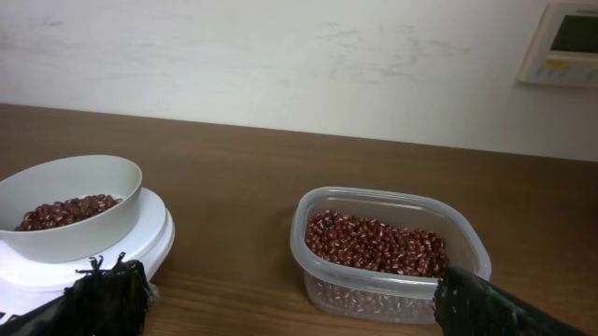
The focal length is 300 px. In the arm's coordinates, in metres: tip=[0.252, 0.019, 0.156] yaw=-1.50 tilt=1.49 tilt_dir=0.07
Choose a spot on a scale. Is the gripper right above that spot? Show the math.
Scale: at (34, 280)
Spot straight below the gripper: below the image
Offset right in the image ≈ -0.206 m
Offset up in the image ≈ 0.099 m
Image right, in the arm's axes = (cos(yaw), sin(yaw)) = (cos(-1.50), sin(-1.50)) = (0.071, -0.997)
Image up, in the arm's axes = (-sin(yaw), cos(yaw)) = (0.997, 0.071)
Move = offset right · image right + offset up · image up = -0.206 · (0.071, -0.997) + 0.099 · (0.997, 0.071) = (0.084, 0.212) m
Goal = tip + move = (0.252, 0.019) + (0.084, 0.212) = (0.336, 0.231) m
Distance to move = √(0.084² + 0.212²) = 0.228 m
Lined up (within 0.02 m)? 0.228 ≥ 0.02, so no
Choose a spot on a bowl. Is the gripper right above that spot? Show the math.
Bowl: at (78, 176)
Spot straight below the gripper: below the image
Offset right in the image ≈ -0.225 m
Offset up in the image ≈ 0.200 m
Image right, in the arm's axes = (cos(yaw), sin(yaw)) = (cos(-1.50), sin(-1.50)) = (0.071, -0.997)
Image up, in the arm's axes = (-sin(yaw), cos(yaw)) = (0.997, 0.071)
Move = offset right · image right + offset up · image up = -0.225 · (0.071, -0.997) + 0.200 · (0.997, 0.071) = (0.183, 0.239) m
Goal = tip + move = (0.252, 0.019) + (0.183, 0.239) = (0.435, 0.258) m
Distance to move = √(0.183² + 0.239²) = 0.301 m
Lined up (within 0.02 m)? 0.301 ≥ 0.02, so no
